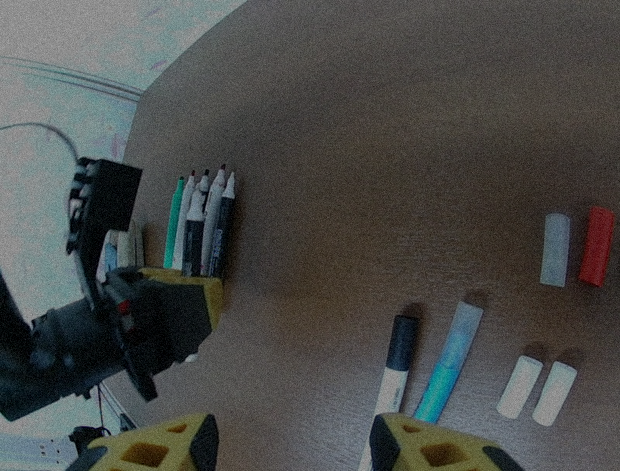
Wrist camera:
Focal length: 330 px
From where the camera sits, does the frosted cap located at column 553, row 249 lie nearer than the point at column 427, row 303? yes
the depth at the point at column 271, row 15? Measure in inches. roughly 12.8 inches
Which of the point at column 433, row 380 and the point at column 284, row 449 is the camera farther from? the point at column 284, row 449
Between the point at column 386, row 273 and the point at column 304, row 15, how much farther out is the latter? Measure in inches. roughly 3.1 inches
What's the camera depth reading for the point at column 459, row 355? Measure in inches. roughly 6.1 inches
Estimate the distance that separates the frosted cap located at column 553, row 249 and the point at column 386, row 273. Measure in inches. roughly 4.2 inches
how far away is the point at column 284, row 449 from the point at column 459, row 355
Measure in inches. roughly 6.7 inches
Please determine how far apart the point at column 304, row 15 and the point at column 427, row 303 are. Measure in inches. roughly 12.6 inches
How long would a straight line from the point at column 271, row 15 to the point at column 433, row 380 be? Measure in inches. roughly 16.8 inches
